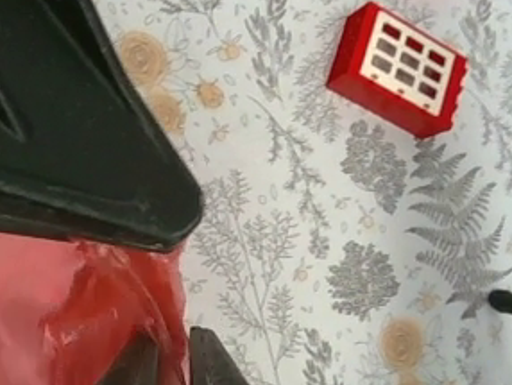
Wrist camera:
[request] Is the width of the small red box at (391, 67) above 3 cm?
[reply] yes
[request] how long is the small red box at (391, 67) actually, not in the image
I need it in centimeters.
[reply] About 10.2 cm, I think.
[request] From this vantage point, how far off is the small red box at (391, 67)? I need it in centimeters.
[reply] The depth is 52.0 cm.
